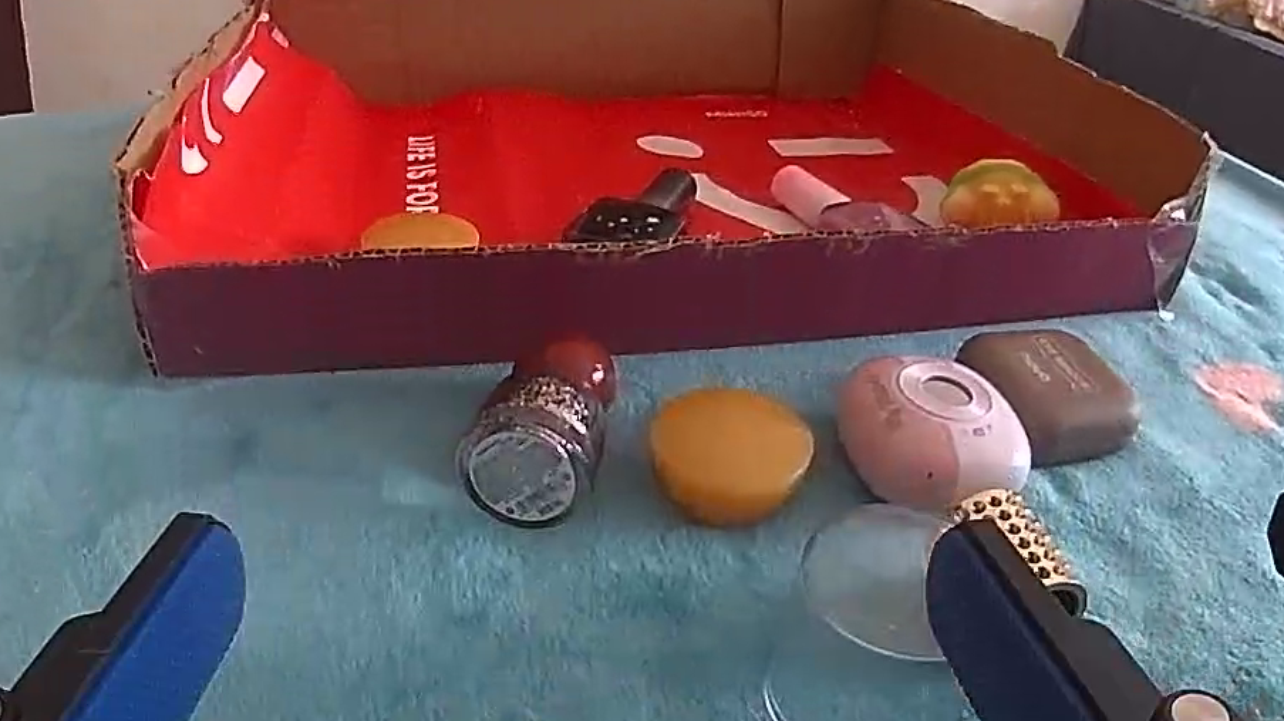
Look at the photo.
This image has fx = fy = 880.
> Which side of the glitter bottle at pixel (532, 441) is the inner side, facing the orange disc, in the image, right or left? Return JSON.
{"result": "right"}
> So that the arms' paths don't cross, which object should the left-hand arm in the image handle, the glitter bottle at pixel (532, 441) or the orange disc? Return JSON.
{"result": "the glitter bottle"}
